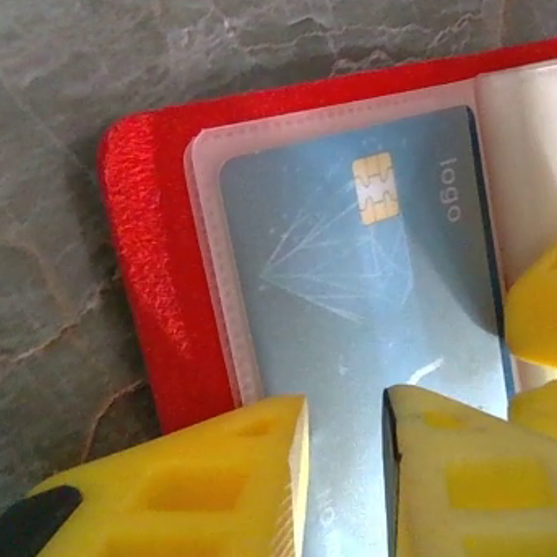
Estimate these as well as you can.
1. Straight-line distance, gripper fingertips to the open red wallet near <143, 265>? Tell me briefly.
Looks like 0.037 m.
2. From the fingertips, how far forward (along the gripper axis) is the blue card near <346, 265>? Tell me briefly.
Estimated 0.017 m.
